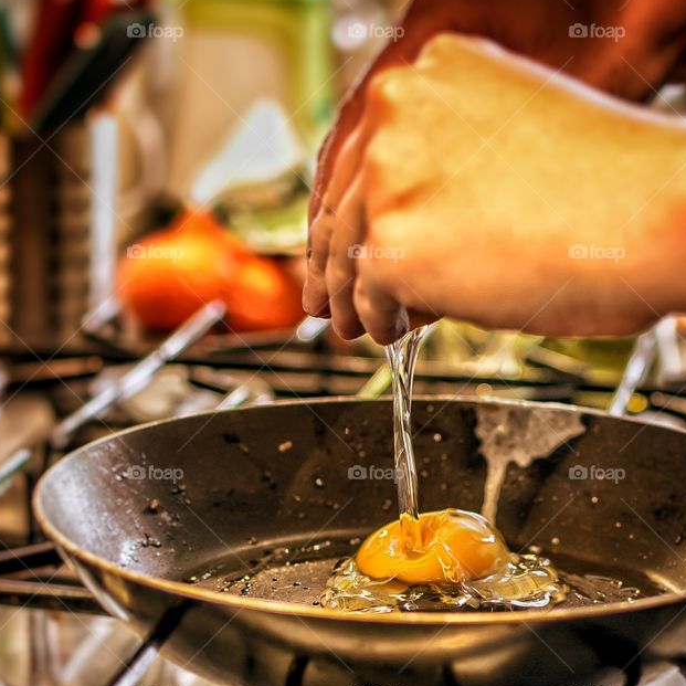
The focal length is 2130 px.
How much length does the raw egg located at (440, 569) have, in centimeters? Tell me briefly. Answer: Estimated 7.2cm.
